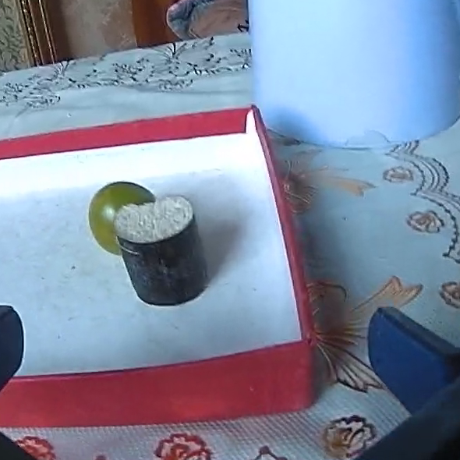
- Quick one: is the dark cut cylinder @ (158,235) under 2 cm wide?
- no
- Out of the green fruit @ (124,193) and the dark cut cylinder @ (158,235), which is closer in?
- Comparing how far the green fruit @ (124,193) and the dark cut cylinder @ (158,235) are from the camera, the nearer is the dark cut cylinder.
